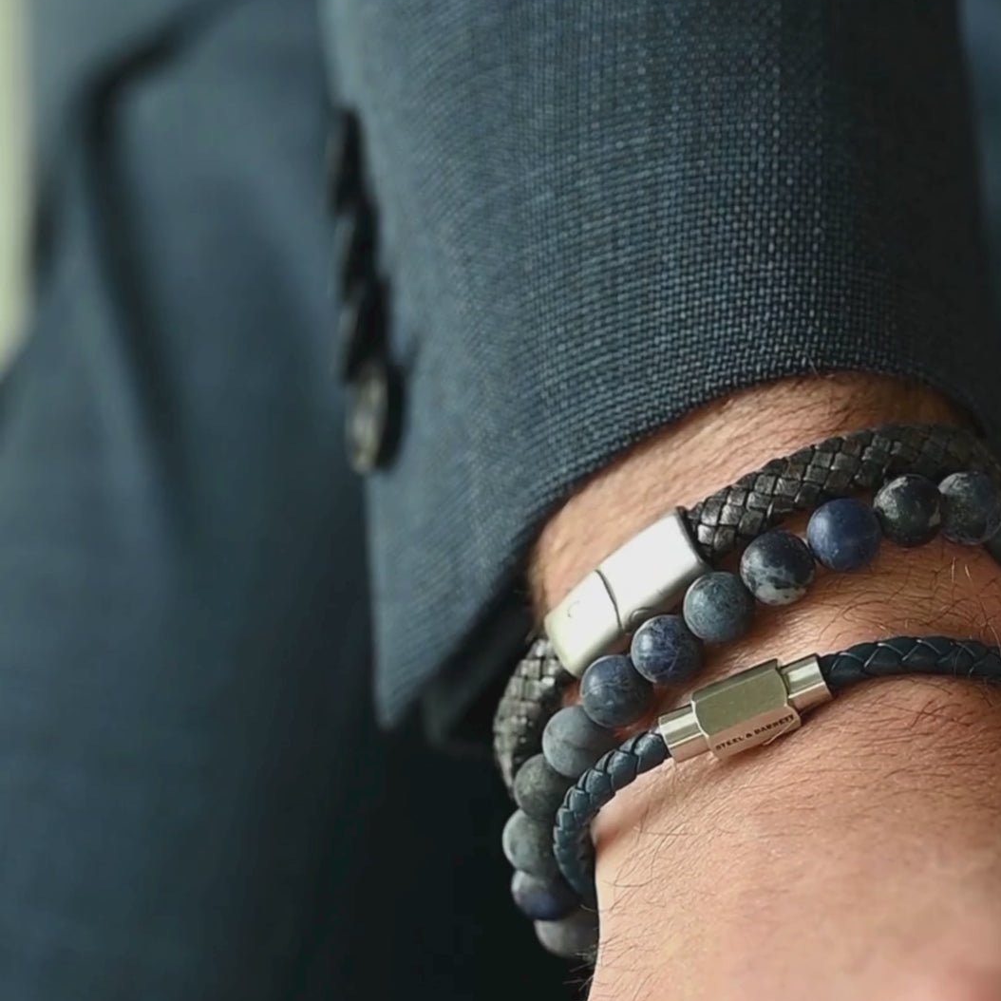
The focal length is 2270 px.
From where this photo was taken, how far away is the silver magnetic clasp at pixel x=745, y=709? I need it in mm. A rough figure will do. Answer: 265 millimetres
Depth reading at the point at x=738, y=144? I need it in mm. A rough figure will do. Answer: 292 millimetres
From where this photo was taken, how far away is the point at x=467, y=154? I need it in mm. A rough figure will do. Answer: 311 millimetres
For the log: distance between the silver magnetic clasp at pixel x=745, y=709 and the point at x=254, y=918? I need it in mm. A rough figure will do. Answer: 150 millimetres
What's the range from the camera to the point at x=254, y=918? I need it in mm. A rough figure will do. Answer: 386 millimetres
How far is the point at x=269, y=930 from where the picture was taken? I need it in mm. A rough figure will do. Answer: 386 millimetres
what's the real distance the point at x=738, y=144 to the point at x=467, y=154
I need it in mm. A rough figure will do. Answer: 41 millimetres
